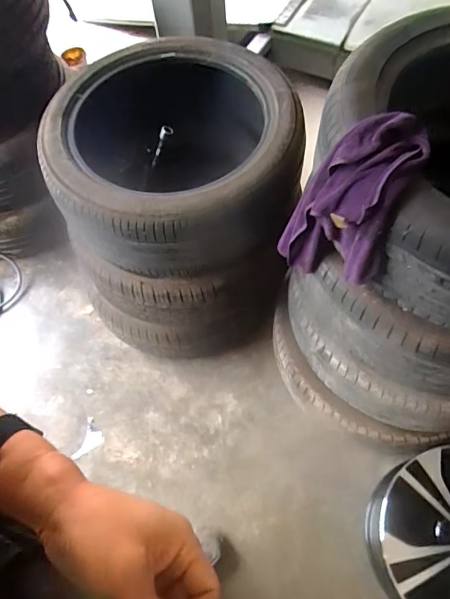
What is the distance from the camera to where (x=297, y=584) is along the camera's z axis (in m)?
1.200

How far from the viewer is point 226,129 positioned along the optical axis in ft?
4.310

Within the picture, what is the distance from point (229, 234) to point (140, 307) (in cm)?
34.8

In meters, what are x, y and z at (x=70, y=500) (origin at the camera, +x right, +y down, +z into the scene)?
(-0.104, 0.136, 0.302)

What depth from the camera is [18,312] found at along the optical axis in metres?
1.536

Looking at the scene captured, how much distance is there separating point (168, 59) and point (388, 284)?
80.9cm

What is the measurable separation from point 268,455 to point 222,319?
1.460ft

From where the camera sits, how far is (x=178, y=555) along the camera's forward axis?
30.8 cm

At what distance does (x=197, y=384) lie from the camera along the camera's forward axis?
55.70 inches

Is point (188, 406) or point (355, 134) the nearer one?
point (355, 134)

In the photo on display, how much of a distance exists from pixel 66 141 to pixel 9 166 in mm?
411

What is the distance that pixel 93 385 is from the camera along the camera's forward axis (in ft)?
4.590

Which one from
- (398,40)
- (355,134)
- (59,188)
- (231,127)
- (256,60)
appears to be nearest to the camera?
(355,134)

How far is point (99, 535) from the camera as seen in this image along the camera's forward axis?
28.8 cm

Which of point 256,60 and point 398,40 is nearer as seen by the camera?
point 398,40

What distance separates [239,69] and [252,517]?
116.4 centimetres

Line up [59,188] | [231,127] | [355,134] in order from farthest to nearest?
[231,127] > [59,188] > [355,134]

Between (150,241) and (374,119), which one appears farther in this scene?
(150,241)

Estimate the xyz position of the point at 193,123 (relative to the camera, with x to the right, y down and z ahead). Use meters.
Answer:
(-0.091, -0.517, 1.317)

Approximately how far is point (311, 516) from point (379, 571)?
0.208 m

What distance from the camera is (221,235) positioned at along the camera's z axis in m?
0.967

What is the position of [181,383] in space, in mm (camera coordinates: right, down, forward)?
(-136, 266, 1407)

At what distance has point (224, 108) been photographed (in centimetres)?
130.8
